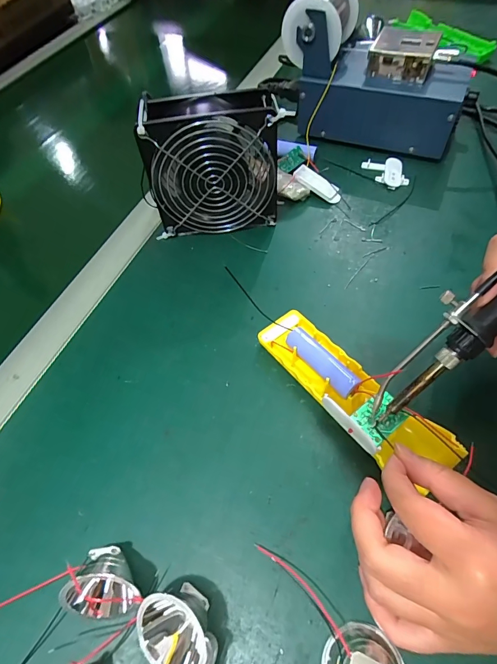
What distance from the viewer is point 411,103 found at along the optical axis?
0.396 meters

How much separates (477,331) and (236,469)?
18.3 centimetres

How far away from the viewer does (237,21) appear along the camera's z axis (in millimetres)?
858

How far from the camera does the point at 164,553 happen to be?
0.241 meters

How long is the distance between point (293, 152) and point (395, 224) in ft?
0.501

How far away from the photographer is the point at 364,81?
0.403 meters

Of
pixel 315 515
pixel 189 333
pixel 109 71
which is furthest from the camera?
pixel 109 71

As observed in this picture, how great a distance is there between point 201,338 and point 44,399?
0.139 meters

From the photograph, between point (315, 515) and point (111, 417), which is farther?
point (111, 417)

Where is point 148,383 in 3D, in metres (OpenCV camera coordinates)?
(-0.083, 0.043, 0.308)

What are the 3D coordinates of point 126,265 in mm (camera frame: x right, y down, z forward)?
(-127, -69, 382)

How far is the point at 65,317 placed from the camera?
0.351m

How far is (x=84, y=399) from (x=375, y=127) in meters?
0.427

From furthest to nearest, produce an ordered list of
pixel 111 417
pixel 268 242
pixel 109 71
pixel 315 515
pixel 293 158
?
pixel 109 71
pixel 293 158
pixel 268 242
pixel 111 417
pixel 315 515

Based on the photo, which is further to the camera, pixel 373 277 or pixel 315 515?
pixel 373 277

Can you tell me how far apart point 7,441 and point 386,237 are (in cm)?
38.8

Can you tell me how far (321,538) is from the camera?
239 millimetres

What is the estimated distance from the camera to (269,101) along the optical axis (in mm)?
321

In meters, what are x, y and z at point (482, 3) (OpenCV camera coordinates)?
(0.404, -0.567, 0.635)

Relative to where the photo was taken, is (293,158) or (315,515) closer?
(315,515)

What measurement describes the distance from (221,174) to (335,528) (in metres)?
0.302

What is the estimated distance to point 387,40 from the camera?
15.75 inches

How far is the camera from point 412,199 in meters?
0.405
